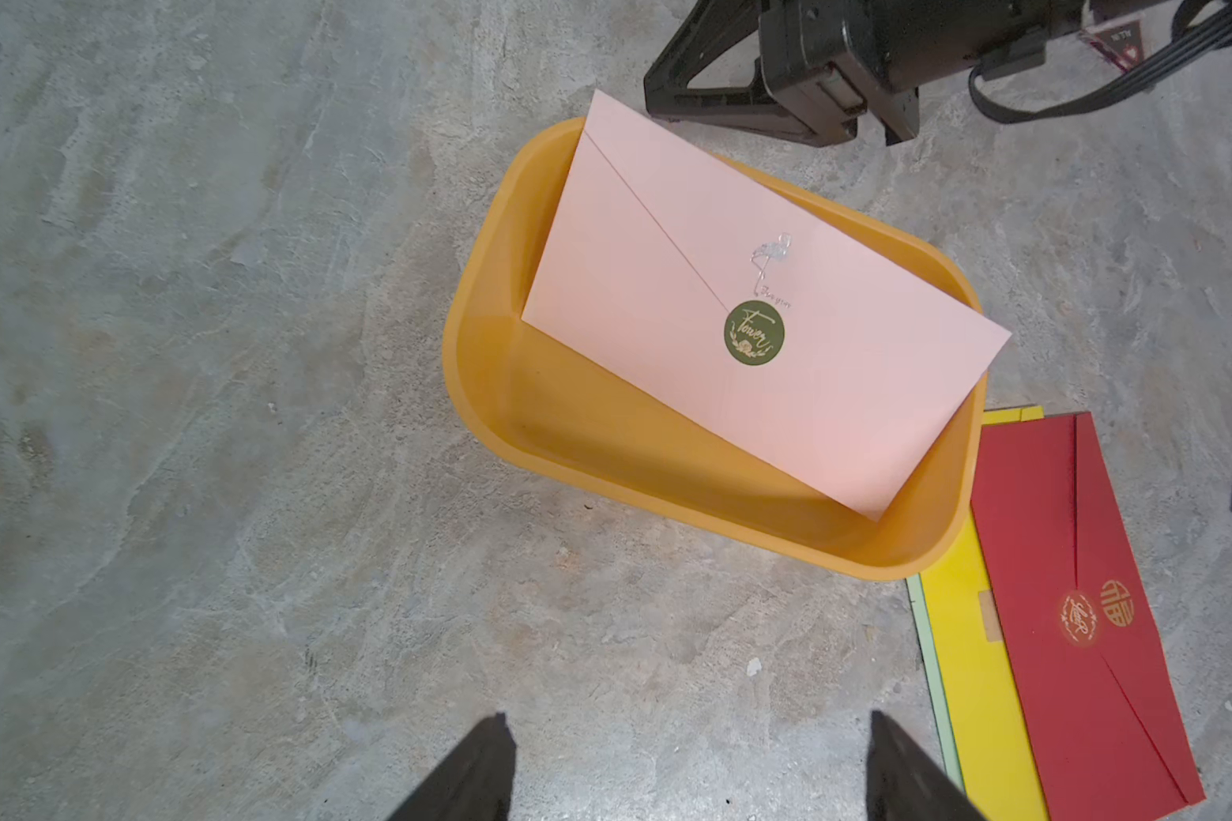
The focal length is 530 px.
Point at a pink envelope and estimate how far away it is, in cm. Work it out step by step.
Location: (815, 355)
Endpoints: (559, 203), (942, 429)
Size in pixels = √((942 − 559)² + (429 − 203)²) = 445 px
True size ≈ 21.7 cm
Distance = focal length × true size / size in pixels = 530 × 21.7 / 445 = 25.8 cm
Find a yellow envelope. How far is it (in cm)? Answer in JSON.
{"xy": [999, 770], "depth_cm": 28.7}
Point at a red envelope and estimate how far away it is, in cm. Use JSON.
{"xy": [1072, 608], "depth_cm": 31.3}
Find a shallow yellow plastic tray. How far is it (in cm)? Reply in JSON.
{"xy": [546, 407], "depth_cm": 27.9}
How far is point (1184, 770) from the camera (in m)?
0.307
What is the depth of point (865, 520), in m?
0.299
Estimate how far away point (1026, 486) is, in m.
0.323
